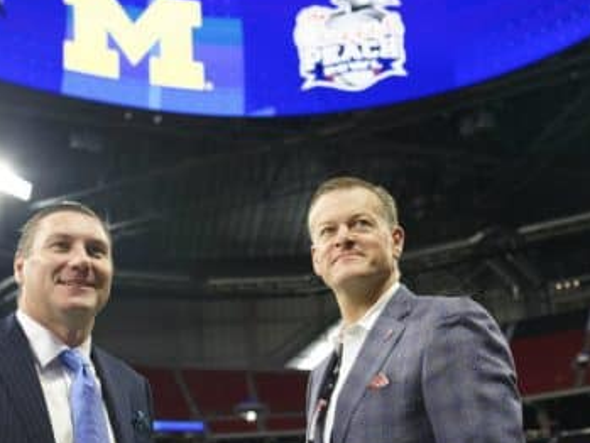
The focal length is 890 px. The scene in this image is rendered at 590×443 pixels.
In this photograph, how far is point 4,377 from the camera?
2.64 meters

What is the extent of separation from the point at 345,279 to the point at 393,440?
56 cm

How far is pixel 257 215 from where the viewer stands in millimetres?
34240

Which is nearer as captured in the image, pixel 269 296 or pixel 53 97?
pixel 53 97

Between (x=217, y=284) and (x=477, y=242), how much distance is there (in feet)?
33.9

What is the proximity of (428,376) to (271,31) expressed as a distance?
2468cm

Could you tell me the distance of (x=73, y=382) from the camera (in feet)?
8.94

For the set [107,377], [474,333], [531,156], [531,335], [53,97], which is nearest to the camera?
[474,333]

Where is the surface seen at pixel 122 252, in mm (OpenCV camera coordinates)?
(-6766, 1240, 34750)

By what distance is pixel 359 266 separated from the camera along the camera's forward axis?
9.21 feet

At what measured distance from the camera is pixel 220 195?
104 ft

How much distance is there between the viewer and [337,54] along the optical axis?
2570 cm

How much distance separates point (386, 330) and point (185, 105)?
76.6ft

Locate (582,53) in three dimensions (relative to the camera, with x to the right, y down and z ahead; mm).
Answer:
(7701, -4485, 24129)

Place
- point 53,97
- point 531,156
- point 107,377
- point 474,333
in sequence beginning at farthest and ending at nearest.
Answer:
point 531,156
point 53,97
point 107,377
point 474,333

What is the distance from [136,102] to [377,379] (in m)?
23.4

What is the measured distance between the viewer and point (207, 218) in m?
33.9

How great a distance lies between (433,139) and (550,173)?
4804mm

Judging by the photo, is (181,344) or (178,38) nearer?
(178,38)

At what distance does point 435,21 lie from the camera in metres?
25.5

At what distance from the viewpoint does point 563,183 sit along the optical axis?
3261 cm

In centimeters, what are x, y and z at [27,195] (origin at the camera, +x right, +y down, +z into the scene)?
(-839, -81, 2791)
